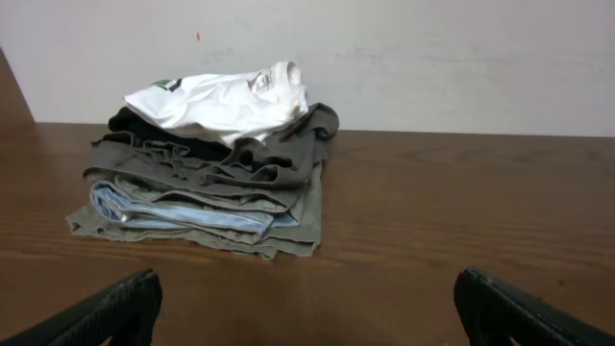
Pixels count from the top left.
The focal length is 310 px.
i need the depth for the spot at column 408, row 93
Give it in centimeters. No need to be exact.
59 centimetres
Which would the camera see as farther away: the spot at column 381, row 246 or the spot at column 326, row 172?
the spot at column 326, row 172
Give me the range from the camera to the spot at column 224, row 170. Give it in centimeters. No need to be exact.
34 centimetres
What's the distance to the spot at column 342, row 164 from the camera position (centimeters)? No need to be exact.
50 centimetres
From this vantage point, how far off is the spot at column 98, row 101 (centimeters)? No need to be exact.
59 centimetres
depth from camera for the spot at column 118, row 278
Give it in centimeters. No need to be exact.
30 centimetres
What distance is there between the spot at column 224, row 170 and the spot at column 118, row 278 (centimeters)? No need to be exact.
15 centimetres
